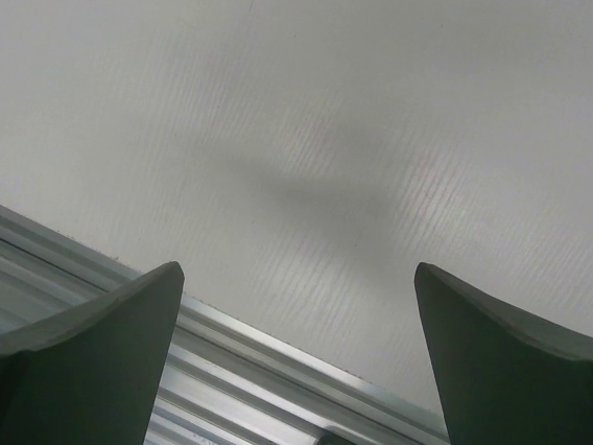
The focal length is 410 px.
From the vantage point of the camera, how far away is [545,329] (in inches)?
3.43

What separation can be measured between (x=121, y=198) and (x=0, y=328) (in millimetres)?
152

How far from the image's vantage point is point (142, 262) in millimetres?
296

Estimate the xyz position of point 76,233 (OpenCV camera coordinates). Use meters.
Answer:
(-0.162, 0.008, 0.299)

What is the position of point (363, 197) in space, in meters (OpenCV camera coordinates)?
(0.044, -0.016, 0.269)

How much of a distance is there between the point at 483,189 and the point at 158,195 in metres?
0.219

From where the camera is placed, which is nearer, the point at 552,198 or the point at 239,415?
the point at 552,198

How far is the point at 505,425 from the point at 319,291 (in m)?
0.201

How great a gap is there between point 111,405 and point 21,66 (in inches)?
11.07

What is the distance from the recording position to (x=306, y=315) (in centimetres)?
28.8

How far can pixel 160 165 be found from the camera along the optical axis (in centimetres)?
28.2

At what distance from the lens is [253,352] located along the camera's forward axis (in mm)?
300

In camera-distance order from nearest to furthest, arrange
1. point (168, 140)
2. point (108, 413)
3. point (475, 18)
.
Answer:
1. point (108, 413)
2. point (475, 18)
3. point (168, 140)

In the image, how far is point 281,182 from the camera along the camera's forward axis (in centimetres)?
27.4

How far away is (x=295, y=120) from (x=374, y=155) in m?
0.055

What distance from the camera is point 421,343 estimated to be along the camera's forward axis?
0.281 meters

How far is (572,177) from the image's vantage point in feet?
0.825

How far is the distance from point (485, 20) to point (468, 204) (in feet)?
0.364

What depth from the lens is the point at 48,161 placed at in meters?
0.292

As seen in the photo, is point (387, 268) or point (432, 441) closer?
point (387, 268)

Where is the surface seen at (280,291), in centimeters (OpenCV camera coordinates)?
(-1.1, 4.9, 28.7)

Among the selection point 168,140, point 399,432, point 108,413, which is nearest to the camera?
point 108,413

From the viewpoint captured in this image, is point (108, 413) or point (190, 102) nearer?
point (108, 413)
